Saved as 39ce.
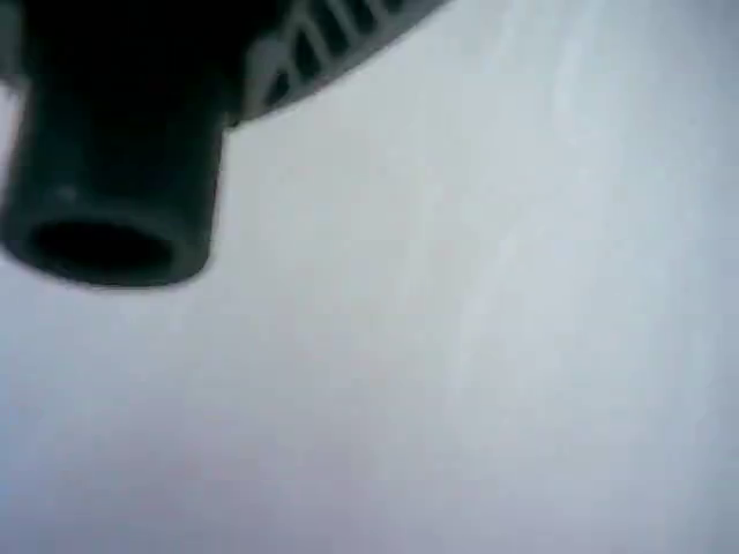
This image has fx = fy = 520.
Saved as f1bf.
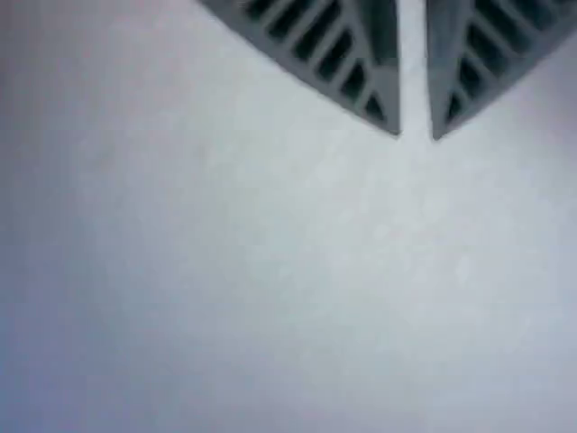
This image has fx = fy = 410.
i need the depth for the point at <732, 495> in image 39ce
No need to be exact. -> 22 cm
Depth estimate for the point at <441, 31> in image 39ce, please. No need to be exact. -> 22 cm
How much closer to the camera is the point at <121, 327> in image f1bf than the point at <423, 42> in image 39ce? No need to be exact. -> 6 cm
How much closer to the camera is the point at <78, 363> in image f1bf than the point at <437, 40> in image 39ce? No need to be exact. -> 7 cm
